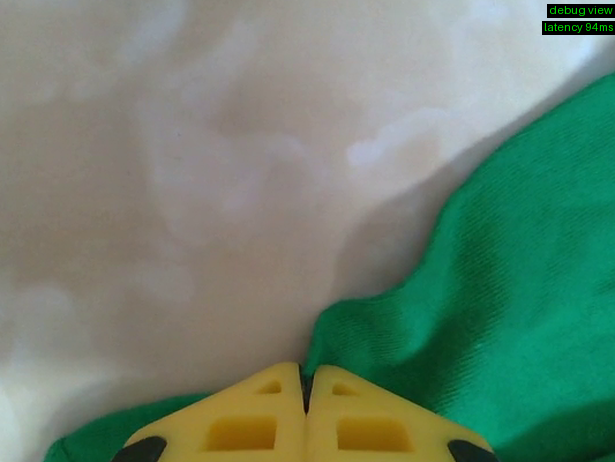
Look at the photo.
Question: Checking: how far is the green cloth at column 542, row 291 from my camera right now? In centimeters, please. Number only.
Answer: 9.4

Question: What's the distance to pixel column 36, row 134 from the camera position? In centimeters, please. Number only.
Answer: 8.0

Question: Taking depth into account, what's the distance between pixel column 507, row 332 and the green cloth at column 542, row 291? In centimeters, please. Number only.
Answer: 1.1

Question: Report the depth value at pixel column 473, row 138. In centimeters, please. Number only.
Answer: 8.9

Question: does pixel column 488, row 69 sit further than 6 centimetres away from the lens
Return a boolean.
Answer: true

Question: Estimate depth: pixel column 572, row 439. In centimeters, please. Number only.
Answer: 10.5

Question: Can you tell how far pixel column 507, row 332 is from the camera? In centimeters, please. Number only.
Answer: 9.3

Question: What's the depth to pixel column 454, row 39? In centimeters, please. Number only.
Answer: 8.5

